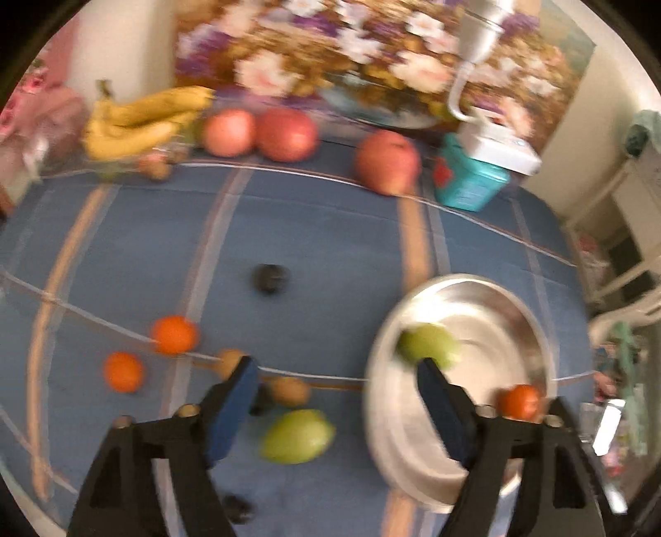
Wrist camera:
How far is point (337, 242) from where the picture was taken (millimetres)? 245 millimetres
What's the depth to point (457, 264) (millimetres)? 261 millimetres
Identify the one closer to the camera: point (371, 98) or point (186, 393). point (186, 393)
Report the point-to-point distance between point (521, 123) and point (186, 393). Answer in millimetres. 513 millimetres
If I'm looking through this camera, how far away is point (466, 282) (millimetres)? 221 millimetres
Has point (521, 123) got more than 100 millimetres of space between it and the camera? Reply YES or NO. YES
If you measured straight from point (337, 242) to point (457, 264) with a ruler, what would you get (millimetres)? 138 millimetres
